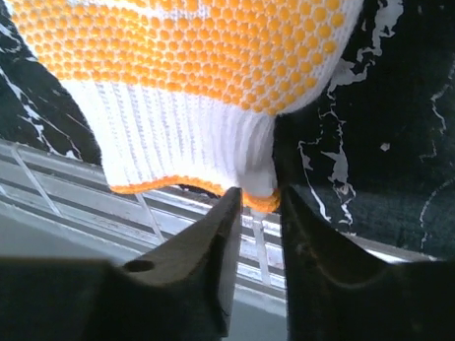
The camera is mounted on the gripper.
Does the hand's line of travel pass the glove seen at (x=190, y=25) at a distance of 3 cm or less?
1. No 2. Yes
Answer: 1.
